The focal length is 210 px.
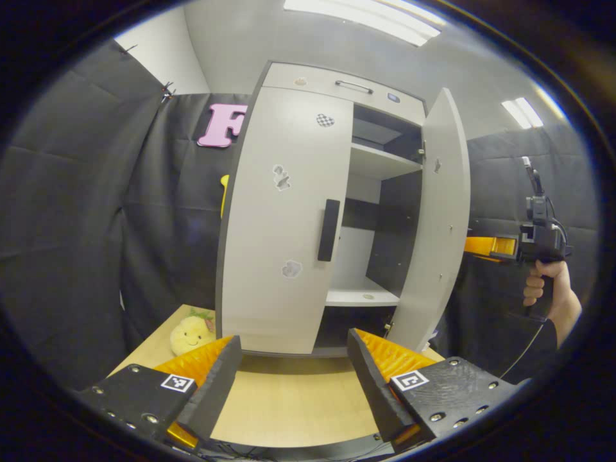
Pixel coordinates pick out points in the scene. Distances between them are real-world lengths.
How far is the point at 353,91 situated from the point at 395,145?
0.298 m

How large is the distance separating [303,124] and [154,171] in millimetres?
860

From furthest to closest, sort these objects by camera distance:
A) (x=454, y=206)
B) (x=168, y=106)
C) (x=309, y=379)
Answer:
(x=168, y=106) > (x=309, y=379) > (x=454, y=206)

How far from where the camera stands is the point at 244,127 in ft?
1.385

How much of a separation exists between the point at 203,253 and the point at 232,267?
563mm

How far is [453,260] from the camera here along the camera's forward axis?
0.381 meters

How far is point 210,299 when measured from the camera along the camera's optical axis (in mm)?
943

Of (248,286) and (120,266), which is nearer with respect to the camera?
(248,286)

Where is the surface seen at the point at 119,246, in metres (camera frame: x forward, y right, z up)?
(0.705, -0.945, -0.089)

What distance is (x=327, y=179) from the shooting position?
483 millimetres

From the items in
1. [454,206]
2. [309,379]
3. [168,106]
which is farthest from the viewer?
[168,106]

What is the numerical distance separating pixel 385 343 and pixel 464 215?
1.316 ft

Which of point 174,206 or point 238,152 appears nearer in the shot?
point 238,152

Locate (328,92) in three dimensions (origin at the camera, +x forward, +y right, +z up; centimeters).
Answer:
(44.8, 6.7, 44.0)

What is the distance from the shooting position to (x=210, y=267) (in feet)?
3.046

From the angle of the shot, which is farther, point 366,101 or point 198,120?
point 198,120

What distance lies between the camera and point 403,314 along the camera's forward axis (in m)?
0.536

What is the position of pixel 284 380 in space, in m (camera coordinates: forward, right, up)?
(0.532, -0.067, -0.590)

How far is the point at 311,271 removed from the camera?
1.664ft

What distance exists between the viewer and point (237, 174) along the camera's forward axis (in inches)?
17.02

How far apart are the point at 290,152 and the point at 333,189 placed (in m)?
0.146

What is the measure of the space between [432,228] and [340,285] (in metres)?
0.378

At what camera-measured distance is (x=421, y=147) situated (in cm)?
52.8
